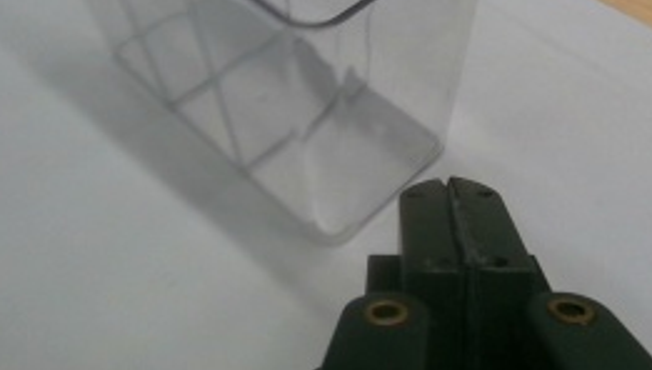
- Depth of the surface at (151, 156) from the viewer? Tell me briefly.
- 195 millimeters or so.
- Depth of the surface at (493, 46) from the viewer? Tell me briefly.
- 217 millimeters or so.
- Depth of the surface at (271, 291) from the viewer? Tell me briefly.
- 163 millimeters or so.
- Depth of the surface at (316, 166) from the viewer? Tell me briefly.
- 137 millimeters or so.
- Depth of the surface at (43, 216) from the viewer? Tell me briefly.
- 183 millimeters or so.
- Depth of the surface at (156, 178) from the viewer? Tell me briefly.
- 190 millimeters or so.
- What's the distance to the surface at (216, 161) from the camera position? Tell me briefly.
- Maybe 192 millimeters.
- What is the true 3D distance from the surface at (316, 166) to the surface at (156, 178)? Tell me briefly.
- roughly 76 millimeters
